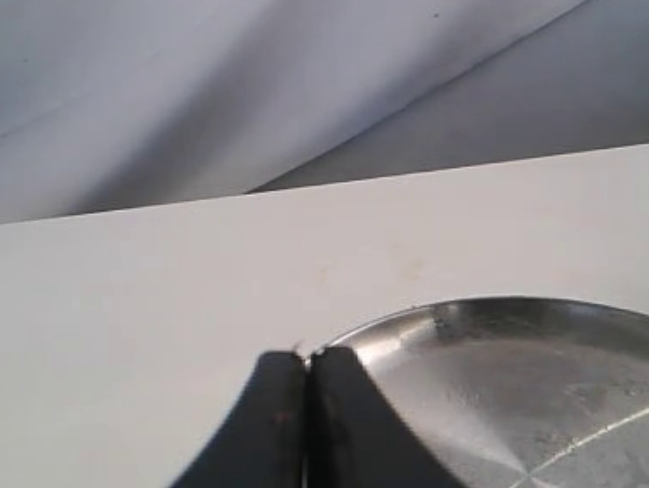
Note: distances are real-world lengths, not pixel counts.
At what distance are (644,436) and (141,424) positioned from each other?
0.805ft

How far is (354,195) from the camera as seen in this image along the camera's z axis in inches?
26.89

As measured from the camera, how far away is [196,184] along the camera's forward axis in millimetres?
909

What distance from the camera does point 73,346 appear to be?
521mm

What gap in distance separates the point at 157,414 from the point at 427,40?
53.9cm

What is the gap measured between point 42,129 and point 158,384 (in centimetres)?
41.8

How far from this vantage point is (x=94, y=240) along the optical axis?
2.136 feet

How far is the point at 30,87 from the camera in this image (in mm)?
779

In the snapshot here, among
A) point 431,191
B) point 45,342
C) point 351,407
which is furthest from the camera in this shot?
point 431,191

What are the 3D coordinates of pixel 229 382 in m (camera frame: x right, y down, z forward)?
(-0.052, 0.077, 0.474)

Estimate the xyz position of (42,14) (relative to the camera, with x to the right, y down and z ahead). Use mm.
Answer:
(-250, -203, 749)

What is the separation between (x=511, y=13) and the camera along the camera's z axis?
0.869m

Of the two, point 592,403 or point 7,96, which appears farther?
point 7,96

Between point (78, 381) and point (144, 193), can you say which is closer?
point (78, 381)

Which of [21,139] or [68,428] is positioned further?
[21,139]

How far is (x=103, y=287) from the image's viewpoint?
0.585 meters

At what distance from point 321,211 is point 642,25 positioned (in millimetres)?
455

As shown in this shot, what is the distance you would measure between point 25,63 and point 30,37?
0.081 feet

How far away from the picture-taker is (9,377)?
49.8cm

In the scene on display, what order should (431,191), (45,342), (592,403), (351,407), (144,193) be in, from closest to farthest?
(351,407)
(592,403)
(45,342)
(431,191)
(144,193)

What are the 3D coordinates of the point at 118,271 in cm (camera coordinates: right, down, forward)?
(-14.6, 2.0, 60.4)

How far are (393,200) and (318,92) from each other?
248 mm

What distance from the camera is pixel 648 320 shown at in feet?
1.398
